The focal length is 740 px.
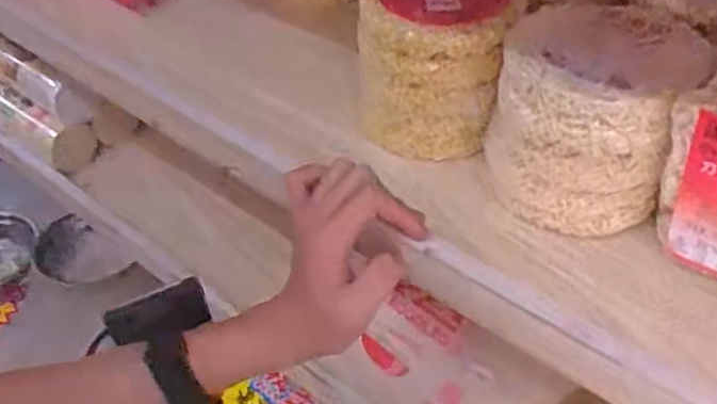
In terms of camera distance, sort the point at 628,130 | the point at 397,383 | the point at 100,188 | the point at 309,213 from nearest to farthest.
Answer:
the point at 628,130 → the point at 309,213 → the point at 397,383 → the point at 100,188

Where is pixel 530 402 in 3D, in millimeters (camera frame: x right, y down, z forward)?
(140, 164, 600)

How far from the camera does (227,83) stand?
2.064 feet

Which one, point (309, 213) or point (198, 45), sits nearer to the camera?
point (309, 213)

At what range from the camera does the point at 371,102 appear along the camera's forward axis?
1.727ft

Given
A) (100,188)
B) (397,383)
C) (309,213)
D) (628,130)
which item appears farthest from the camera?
(100,188)

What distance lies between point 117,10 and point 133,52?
6.3cm

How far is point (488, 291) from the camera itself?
0.439 metres

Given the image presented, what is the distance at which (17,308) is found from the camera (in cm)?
90.7

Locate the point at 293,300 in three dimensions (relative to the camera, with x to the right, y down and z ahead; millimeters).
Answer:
(-41, 62, 466)

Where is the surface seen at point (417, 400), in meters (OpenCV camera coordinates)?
(0.051, 0.173, 0.644)

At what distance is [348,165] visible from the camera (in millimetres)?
483

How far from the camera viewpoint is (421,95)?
49.7 cm

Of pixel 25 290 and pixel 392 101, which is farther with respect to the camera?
pixel 25 290

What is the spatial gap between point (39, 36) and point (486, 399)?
49.9cm

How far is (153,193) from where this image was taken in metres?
0.873

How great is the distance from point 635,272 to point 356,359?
29.7 centimetres

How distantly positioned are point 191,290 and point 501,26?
280 millimetres

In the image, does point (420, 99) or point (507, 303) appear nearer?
point (507, 303)

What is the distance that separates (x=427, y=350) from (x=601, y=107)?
0.981ft

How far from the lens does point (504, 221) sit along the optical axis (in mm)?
489

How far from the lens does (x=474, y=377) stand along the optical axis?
0.617m

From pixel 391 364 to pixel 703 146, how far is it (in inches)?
13.65
